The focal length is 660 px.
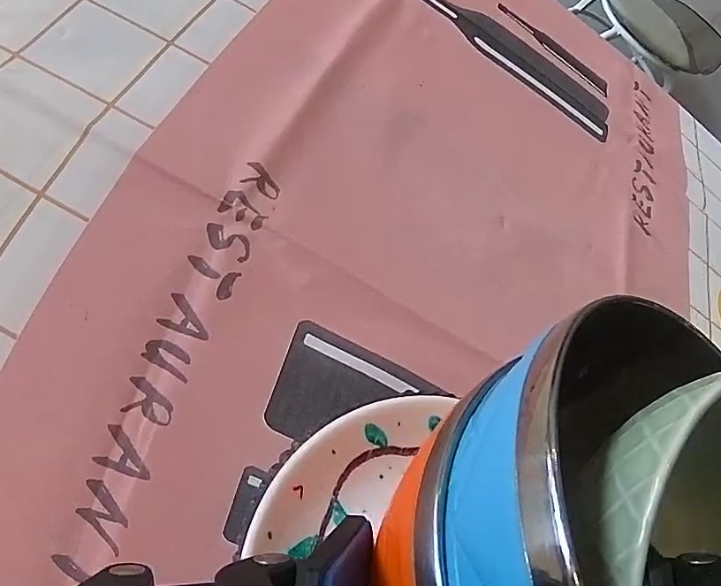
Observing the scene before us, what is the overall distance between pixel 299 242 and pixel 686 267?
25.6cm

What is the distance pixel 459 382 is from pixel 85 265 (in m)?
0.143

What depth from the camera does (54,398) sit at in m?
0.178

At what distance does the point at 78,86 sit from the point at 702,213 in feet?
1.288

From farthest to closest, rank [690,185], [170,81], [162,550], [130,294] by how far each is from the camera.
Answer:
[690,185], [170,81], [130,294], [162,550]

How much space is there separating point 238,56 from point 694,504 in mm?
246

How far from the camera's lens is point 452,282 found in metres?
0.270

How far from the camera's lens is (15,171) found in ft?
0.663

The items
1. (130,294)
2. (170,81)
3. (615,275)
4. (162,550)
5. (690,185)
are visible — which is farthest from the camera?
(690,185)

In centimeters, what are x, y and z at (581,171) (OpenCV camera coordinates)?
(12.3, -7.1, 35.6)

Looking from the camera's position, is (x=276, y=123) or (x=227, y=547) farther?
(x=276, y=123)

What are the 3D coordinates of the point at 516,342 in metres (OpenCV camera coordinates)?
(0.065, 0.020, 0.271)

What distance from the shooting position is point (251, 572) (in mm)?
97

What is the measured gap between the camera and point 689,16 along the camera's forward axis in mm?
1096

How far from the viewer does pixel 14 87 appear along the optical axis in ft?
0.706

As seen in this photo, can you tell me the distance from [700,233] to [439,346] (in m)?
0.252

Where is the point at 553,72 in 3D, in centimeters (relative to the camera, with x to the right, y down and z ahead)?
(11.7, -14.4, 39.4)

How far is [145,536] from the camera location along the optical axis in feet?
0.562

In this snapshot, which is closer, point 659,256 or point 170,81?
point 170,81

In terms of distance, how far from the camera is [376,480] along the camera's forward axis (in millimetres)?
198

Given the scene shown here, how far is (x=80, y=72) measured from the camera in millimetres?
231

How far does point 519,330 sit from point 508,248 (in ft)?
0.137
